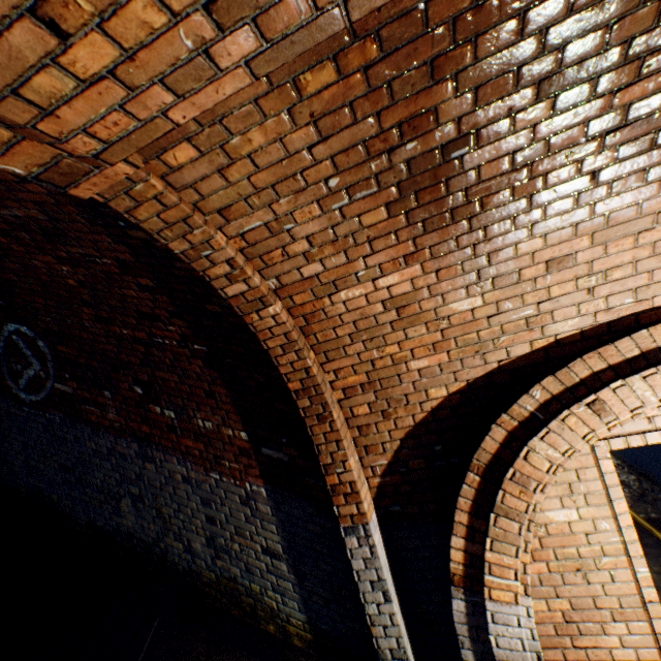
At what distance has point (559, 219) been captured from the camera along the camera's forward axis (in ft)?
6.04

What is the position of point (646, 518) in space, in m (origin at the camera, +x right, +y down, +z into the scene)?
(4.32, 2.58, 4.52)

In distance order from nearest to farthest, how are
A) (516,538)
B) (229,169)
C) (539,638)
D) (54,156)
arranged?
1. (54,156)
2. (229,169)
3. (516,538)
4. (539,638)

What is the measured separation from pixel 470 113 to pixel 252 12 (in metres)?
0.97

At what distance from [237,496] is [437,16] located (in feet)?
12.1

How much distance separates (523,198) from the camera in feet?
5.76

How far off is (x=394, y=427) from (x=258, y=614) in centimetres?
242

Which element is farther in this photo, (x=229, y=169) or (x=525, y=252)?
(x=525, y=252)

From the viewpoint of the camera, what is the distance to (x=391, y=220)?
71.9 inches

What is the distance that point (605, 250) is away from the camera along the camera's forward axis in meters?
1.94

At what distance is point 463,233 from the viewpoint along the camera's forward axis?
6.25 ft

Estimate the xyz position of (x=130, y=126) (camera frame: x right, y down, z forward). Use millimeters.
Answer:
(-644, -658, 1065)

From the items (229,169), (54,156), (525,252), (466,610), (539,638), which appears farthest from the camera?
(539,638)

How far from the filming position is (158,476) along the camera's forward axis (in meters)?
3.56

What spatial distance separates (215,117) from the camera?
4.06 feet

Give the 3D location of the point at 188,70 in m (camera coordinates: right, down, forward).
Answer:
(-0.40, -0.74, 0.94)

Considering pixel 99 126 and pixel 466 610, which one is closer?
pixel 99 126

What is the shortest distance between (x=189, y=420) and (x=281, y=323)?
1824 mm

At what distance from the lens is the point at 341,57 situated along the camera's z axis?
1129 mm

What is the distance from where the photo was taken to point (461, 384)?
250 centimetres

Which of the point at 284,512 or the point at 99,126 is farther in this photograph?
the point at 284,512

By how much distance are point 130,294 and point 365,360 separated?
2099 mm

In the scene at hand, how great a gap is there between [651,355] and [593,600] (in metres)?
1.99
